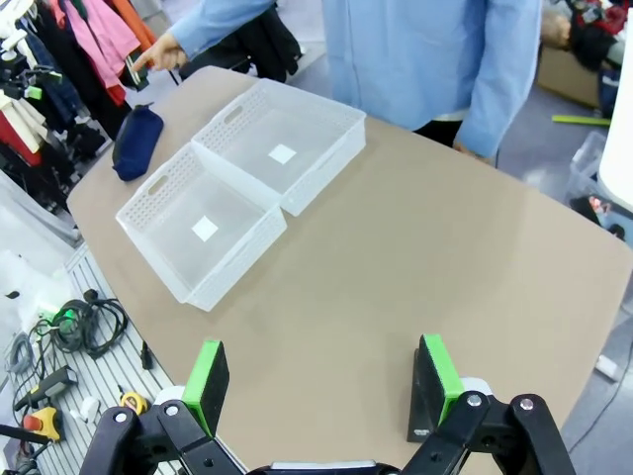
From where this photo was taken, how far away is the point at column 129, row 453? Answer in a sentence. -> By my estimate, the point at column 129, row 453 is 0.08 m from the camera.
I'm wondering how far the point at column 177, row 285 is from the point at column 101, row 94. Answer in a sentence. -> From the point at column 101, row 94 to the point at column 177, row 285 it is 1.69 m.
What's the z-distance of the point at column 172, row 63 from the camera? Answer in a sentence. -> Seen from the camera, the point at column 172, row 63 lies at a depth of 0.66 m.
